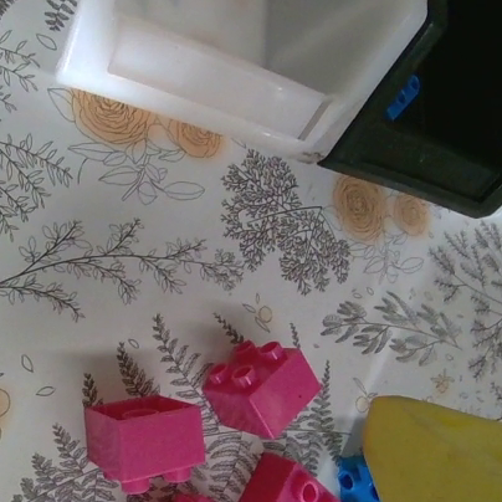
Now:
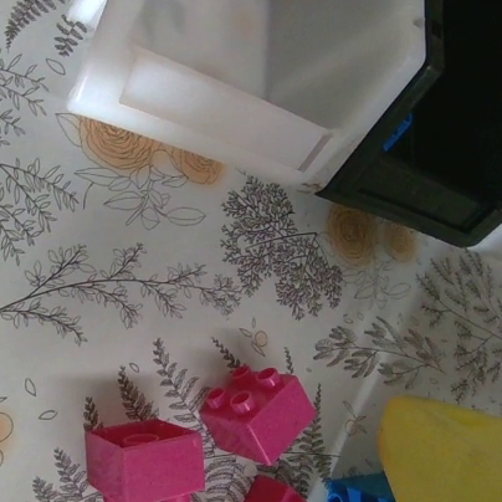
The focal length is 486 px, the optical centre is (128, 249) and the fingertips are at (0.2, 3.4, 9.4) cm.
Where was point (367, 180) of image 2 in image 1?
[371, 149]
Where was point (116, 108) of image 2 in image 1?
[105, 78]
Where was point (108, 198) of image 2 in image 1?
[103, 173]
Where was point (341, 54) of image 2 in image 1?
[340, 17]
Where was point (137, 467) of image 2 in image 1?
[135, 440]
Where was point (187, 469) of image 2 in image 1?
[186, 442]
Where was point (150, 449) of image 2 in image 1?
[149, 422]
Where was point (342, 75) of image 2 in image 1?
[341, 38]
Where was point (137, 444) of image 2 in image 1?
[135, 417]
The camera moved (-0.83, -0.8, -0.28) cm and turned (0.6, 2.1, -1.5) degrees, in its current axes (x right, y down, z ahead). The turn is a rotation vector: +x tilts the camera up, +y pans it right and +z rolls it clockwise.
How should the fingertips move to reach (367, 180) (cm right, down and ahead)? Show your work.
Match in image 1: (371, 149)
Lens distortion: small
Corrected for the turn = (371, 149) rotated by (-0.6, -2.1, 1.5) degrees = (351, 162)
Disparity in y = 162 - 180 = -18 px
Pixels from centre = 162 - 249 = -87 px
Depth = (focal length · move down - pixels from centre · move ahead) / disparity = (486 · (-0.8) - (-87) · (-0.28)) / (-18) = (-388.8 - 24.36) / (-18) = -413.16 / (-18) = 23.0 cm
Right of the camera = (x - centre x) · depth / focal length = (367 - 128) · 23.0 / 486 = 11.3 cm
Down from the camera = (y - centre y) · depth / focal length = (180 - 249) · 23.0 / 486 = -3.3 cm
Offset = (right, down, depth) - fingertips = (11.3, -3.3, 23.0) - (0.2, 3.4, 9.4) = (11.1, -6.7, 13.6) cm
Between the fingers? no
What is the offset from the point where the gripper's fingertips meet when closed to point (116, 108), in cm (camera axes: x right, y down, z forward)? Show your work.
Match in image 1: (105, 78)
Lens distortion: small
Corrected for the turn = (105, 78) rotated by (-0.6, -2.1, 1.5) degrees = (92, 83)
Disparity in y = 83 - 108 = -25 px
Pixels from centre = 83 - 249 = -166 px
Depth = (focal length · move down - pixels from centre · move ahead) / disparity = (486 · (-0.8) - (-166) · (-0.28)) / (-25) = (-388.8 - 46.48) / (-25) = -435.28 / (-25) = 17.4 cm
Right of the camera = (x - centre x) · depth / focal length = (116 - 128) · 17.4 / 486 = -0.4 cm
Down from the camera = (y - centre y) · depth / focal length = (108 - 249) · 17.4 / 486 = -5.0 cm
Offset = (right, down, depth) - fingertips = (-0.4, -5.0, 17.4) - (0.2, 3.4, 9.4) = (-0.6, -8.4, 8.0) cm
Between the fingers? no
